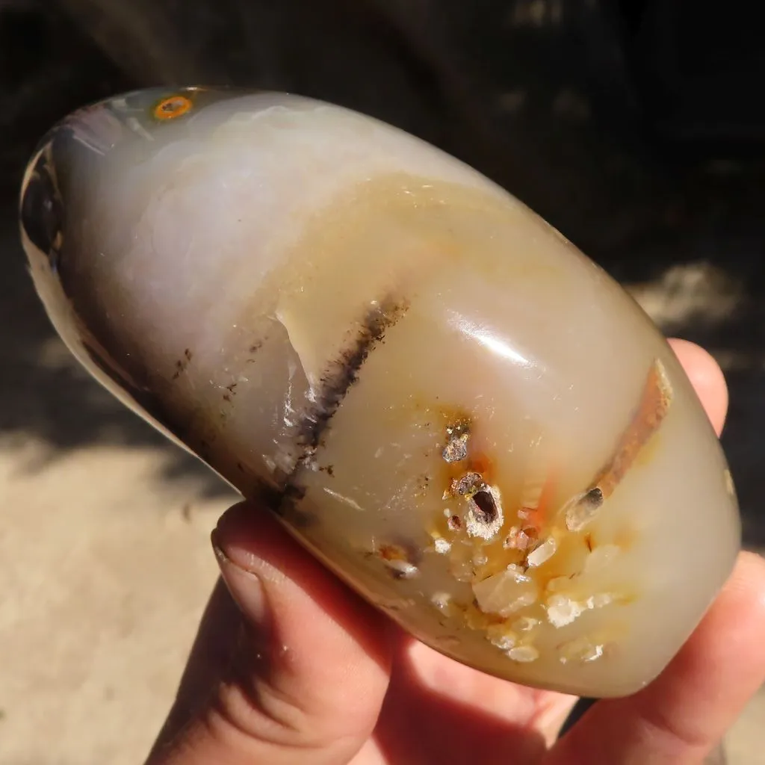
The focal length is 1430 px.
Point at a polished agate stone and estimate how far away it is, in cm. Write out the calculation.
Pixel: (394, 373)
Opposite edges: (57, 128), (705, 608)
Size in pixels = sqrt((705 - 57)**2 + (608 - 128)**2) = 806 px
True size ~ 10.3 cm
Depth = focal length * true size / size in pixels = 1430 * 10.3 / 806 = 18.3 cm
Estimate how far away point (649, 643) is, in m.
0.192
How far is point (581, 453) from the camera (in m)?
0.182
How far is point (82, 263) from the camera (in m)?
0.185
